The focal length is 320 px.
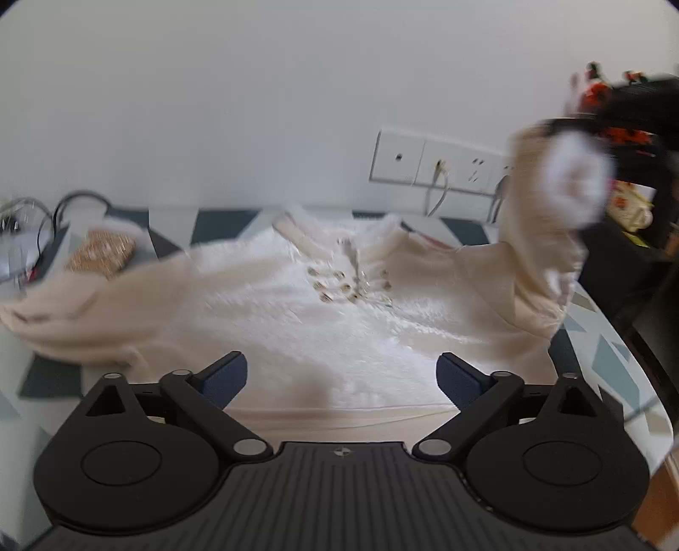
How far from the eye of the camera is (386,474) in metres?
0.053

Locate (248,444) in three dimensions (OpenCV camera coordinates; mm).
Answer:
(-20, 36, 62)

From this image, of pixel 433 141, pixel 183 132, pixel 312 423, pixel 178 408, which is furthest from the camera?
pixel 433 141

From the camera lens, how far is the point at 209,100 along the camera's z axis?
1.283 ft

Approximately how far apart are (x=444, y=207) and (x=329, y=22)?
413 millimetres

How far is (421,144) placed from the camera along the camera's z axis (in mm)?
511

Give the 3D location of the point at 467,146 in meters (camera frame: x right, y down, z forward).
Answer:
(0.243, -0.259, 0.534)

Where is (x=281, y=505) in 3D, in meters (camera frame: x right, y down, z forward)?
(-0.011, 0.039, 0.045)

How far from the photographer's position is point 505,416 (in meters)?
0.076

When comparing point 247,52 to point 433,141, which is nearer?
point 247,52

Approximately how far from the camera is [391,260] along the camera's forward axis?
1.417 feet

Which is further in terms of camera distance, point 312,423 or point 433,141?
point 433,141

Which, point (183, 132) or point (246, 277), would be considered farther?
point (183, 132)

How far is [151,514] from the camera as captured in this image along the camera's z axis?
36 millimetres

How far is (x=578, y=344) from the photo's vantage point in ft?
1.142

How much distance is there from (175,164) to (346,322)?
376mm

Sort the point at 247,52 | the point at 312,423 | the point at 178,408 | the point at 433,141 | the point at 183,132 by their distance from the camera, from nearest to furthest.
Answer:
1. the point at 178,408
2. the point at 312,423
3. the point at 247,52
4. the point at 183,132
5. the point at 433,141

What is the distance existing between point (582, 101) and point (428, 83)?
17.90 inches

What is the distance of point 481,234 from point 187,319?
55.6 centimetres

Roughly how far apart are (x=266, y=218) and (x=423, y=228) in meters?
0.283

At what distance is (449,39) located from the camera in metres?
0.392

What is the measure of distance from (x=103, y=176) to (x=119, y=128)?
0.094 m

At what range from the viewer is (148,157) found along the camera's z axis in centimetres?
41.9
